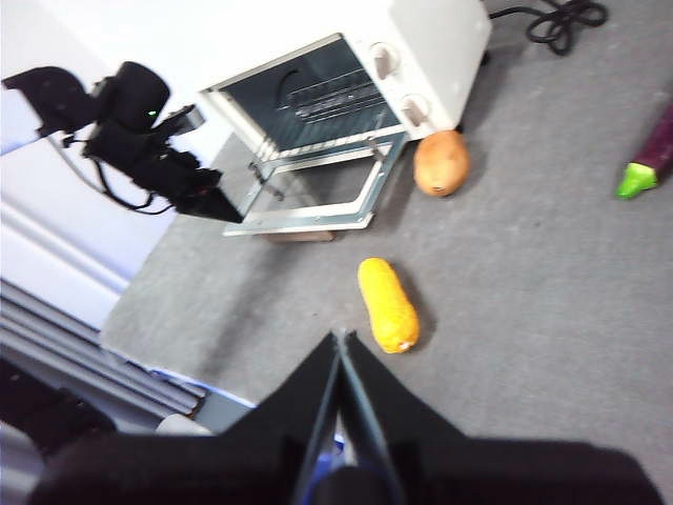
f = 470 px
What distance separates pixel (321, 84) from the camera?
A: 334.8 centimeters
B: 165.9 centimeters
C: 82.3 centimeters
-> C
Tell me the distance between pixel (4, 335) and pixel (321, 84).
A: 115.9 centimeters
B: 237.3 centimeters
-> A
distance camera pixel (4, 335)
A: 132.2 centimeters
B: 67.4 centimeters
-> A
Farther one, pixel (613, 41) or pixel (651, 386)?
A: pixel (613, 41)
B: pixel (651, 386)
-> A
